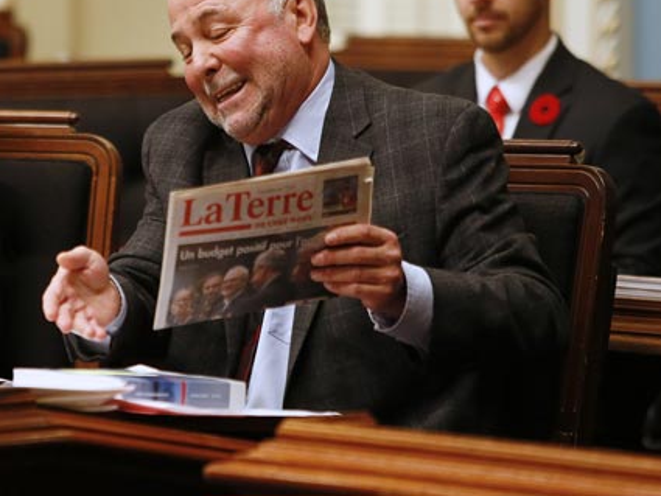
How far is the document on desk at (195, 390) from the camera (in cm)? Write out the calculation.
Opposite edges: (34, 392), (339, 413)
Real size ≈ 35.7 cm
Size in pixels = sqrt((339 - 34)^2 + (413 - 392)^2) = 306 px
Focal length ≈ 3550 px
Depth = focal length * real size / size in pixels = 3550 * 35.7 / 306 = 414.2 cm
